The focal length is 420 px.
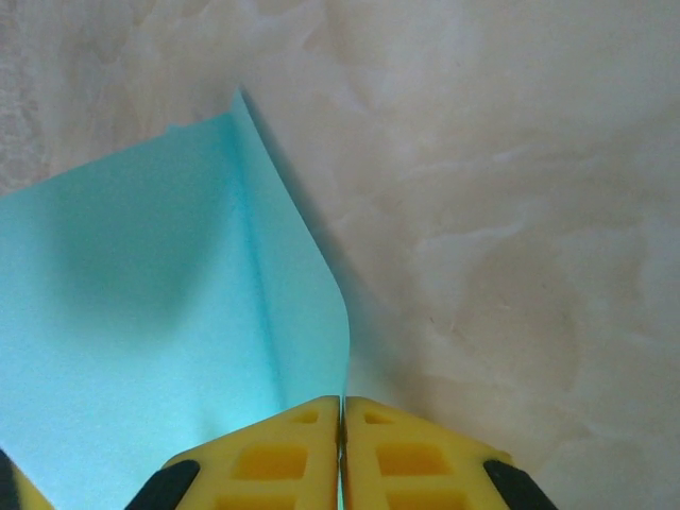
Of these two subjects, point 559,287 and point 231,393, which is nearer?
point 559,287

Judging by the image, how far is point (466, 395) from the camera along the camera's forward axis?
0.081 m

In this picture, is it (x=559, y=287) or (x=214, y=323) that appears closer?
(x=559, y=287)

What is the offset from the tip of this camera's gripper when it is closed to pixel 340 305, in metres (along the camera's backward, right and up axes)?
(-0.007, -0.001, 0.024)

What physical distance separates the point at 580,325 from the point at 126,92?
0.177 meters

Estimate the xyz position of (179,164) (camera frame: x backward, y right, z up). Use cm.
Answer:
(-11.2, -4.3, 2.6)

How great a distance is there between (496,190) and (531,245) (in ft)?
0.037

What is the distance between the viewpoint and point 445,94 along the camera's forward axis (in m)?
0.077

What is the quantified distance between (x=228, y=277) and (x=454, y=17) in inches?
3.22

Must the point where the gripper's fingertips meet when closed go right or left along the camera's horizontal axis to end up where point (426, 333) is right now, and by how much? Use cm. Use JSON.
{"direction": "right", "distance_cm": 1.7}

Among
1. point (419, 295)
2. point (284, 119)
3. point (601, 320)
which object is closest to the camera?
point (601, 320)

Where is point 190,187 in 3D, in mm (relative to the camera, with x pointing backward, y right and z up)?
(-113, -40, 19)

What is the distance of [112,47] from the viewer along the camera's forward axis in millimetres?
171

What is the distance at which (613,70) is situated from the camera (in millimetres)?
59

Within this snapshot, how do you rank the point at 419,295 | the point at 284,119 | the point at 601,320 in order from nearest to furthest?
the point at 601,320 < the point at 419,295 < the point at 284,119

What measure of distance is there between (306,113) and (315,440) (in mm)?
73

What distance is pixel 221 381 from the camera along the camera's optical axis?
0.117 metres

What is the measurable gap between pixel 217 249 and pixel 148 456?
59mm

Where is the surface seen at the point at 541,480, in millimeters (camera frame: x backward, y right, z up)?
(-73, 36, -39)

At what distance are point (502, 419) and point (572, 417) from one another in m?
0.012

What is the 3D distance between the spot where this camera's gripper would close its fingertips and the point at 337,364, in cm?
1.3

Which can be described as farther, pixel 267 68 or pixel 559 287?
pixel 267 68

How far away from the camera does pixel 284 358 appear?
0.372ft

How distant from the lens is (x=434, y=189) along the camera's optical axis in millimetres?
81

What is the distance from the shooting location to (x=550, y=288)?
0.225 feet

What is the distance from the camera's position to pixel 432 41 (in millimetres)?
77

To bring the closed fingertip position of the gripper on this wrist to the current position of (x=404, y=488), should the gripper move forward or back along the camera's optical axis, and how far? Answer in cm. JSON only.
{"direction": "back", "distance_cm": 3.6}
